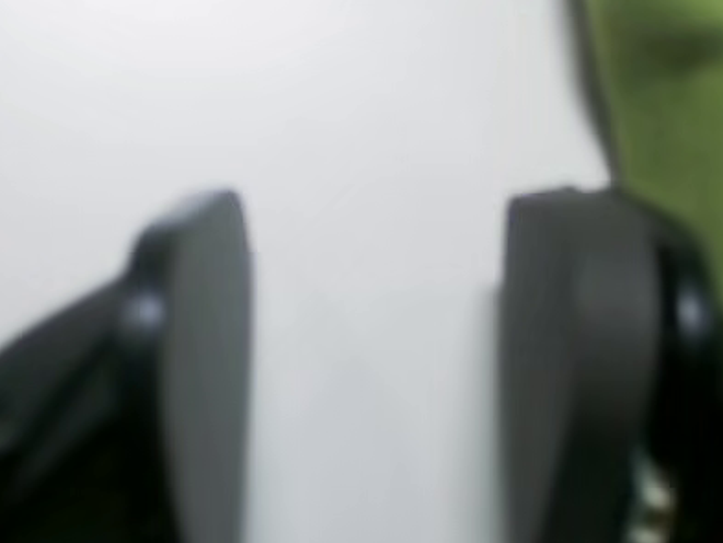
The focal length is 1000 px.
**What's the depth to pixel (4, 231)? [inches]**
4.9 inches

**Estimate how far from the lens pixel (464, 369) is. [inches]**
5.0 inches

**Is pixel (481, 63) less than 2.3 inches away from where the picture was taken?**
no

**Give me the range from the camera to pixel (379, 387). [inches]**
4.9 inches

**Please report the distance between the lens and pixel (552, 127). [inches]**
5.1 inches

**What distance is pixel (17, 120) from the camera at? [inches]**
4.9 inches

